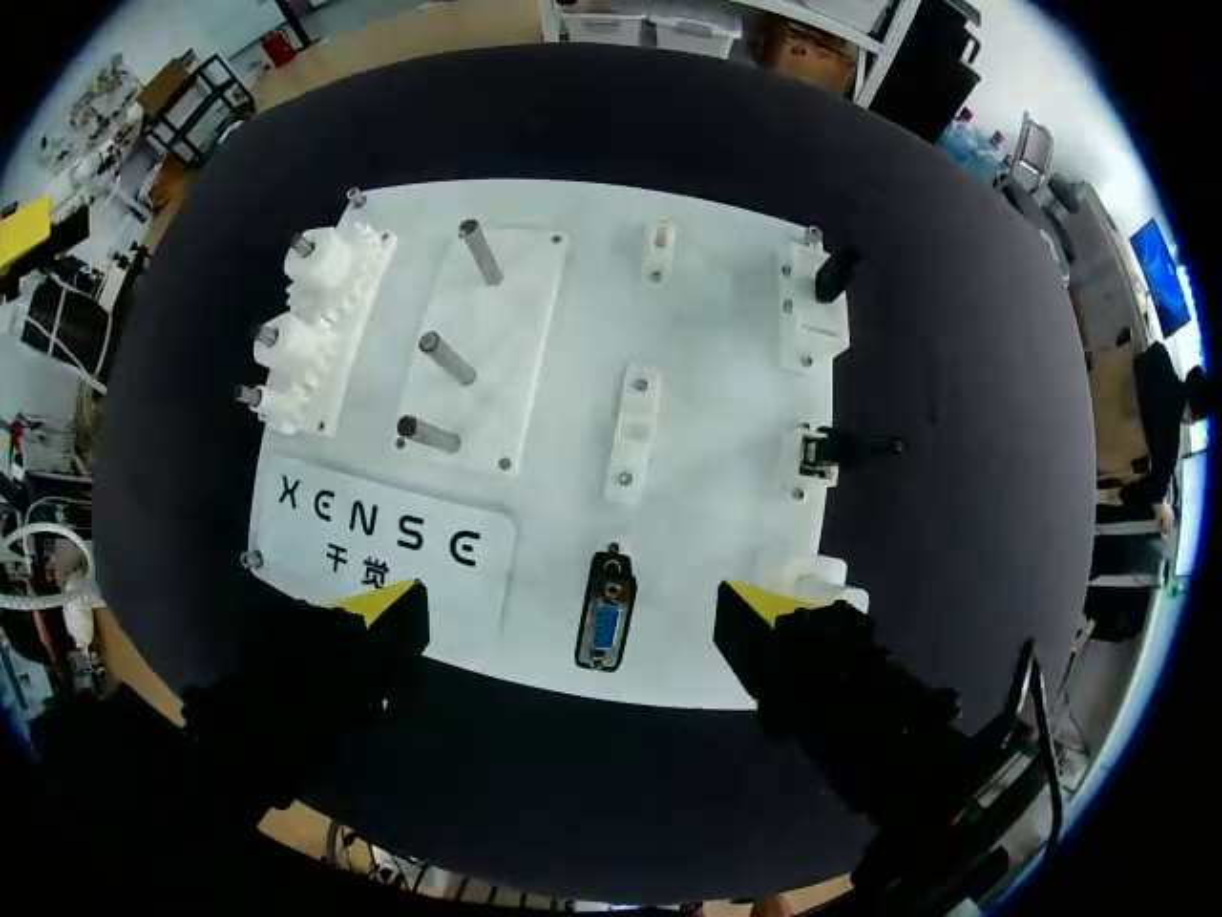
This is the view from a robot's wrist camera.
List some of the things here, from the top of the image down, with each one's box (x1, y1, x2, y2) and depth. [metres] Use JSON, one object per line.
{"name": "white assembly board", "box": [250, 180, 848, 709], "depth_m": 0.173}
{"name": "metal peg", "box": [458, 220, 504, 285], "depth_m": 0.135}
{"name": "white plastic block", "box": [642, 222, 676, 285], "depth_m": 0.173}
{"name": "white plastic block", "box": [777, 241, 850, 373], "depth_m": 0.154}
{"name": "metal peg", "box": [418, 331, 477, 388], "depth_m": 0.129}
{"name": "white plastic block", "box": [603, 363, 663, 506], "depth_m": 0.172}
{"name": "metal peg", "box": [397, 415, 462, 453], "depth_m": 0.125}

